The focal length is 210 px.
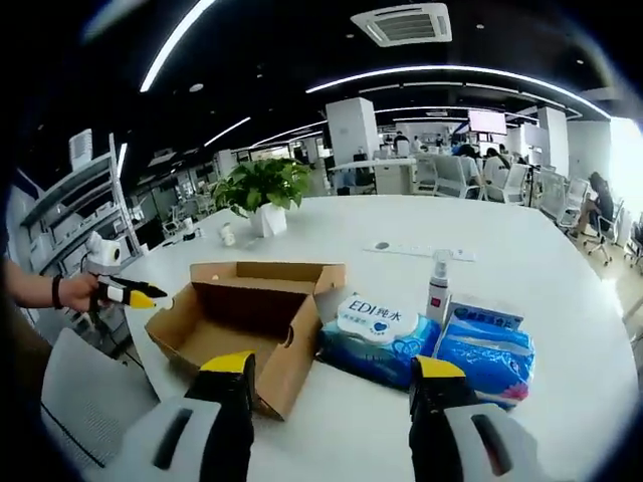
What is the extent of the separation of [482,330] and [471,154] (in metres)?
2.56

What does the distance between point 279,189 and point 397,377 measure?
67.4 centimetres

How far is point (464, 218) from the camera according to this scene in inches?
25.30

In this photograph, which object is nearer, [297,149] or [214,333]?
[214,333]

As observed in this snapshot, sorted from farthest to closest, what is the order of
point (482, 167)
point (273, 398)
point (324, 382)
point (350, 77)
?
1. point (350, 77)
2. point (482, 167)
3. point (324, 382)
4. point (273, 398)

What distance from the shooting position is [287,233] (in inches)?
30.65

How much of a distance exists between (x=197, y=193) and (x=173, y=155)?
1.46 meters

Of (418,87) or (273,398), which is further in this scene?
(418,87)

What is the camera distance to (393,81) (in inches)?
139.71

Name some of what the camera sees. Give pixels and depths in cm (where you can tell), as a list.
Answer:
- box (241, 316): 36.6 cm
- grey chair (85, 402)
- soft blue-and-white wipes pack (377, 336): 22.4 cm
- white spray bottle (438, 286): 25.6 cm

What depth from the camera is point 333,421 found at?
195 mm

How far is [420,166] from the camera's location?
8.441 feet

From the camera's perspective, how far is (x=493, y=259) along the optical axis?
1.323ft

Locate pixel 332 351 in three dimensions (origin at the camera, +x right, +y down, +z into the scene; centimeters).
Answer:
(0.0, 12.5, 26.7)

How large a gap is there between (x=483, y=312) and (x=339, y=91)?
565.3 centimetres

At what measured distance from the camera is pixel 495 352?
0.17m

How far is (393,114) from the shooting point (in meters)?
5.00

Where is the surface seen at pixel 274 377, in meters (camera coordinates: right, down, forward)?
(-0.059, 0.121, 0.188)
